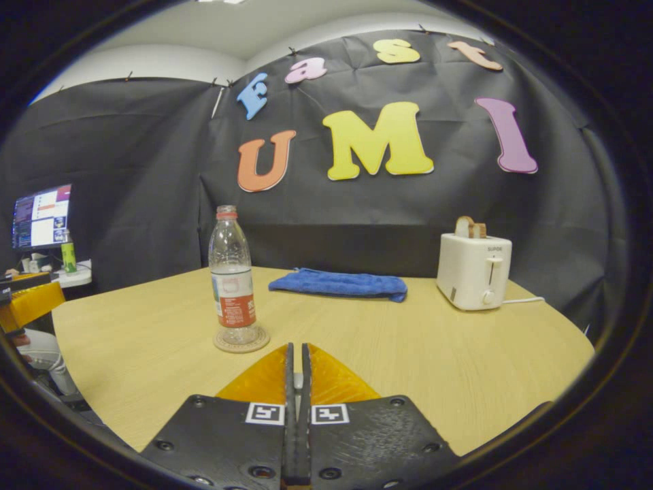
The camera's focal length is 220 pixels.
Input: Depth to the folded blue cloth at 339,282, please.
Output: 58 centimeters
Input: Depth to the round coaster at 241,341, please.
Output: 28 centimeters
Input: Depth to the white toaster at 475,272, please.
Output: 36 centimeters
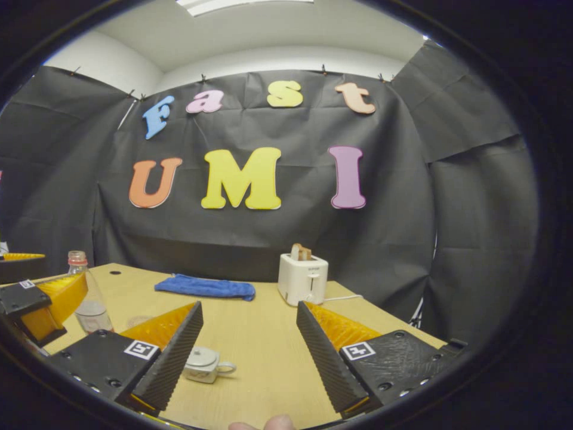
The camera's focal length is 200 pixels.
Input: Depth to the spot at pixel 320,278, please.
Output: 54 centimeters
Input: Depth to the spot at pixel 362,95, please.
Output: 87 centimeters
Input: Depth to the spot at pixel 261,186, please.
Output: 81 centimeters
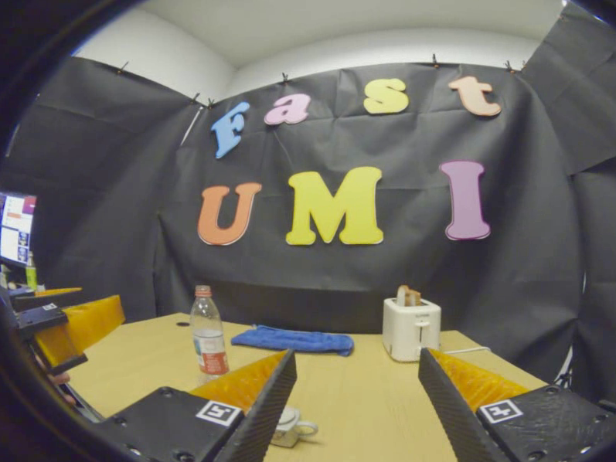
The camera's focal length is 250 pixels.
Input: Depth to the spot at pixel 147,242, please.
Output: 109 centimeters
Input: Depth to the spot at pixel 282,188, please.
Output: 98 centimeters
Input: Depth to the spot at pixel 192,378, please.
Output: 40 centimeters
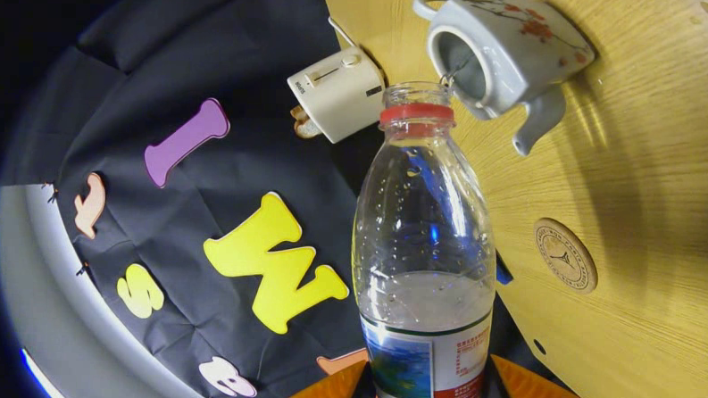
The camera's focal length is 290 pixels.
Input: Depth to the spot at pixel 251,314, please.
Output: 69 centimeters
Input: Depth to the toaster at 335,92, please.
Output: 44 centimeters
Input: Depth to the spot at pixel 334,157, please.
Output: 64 centimeters
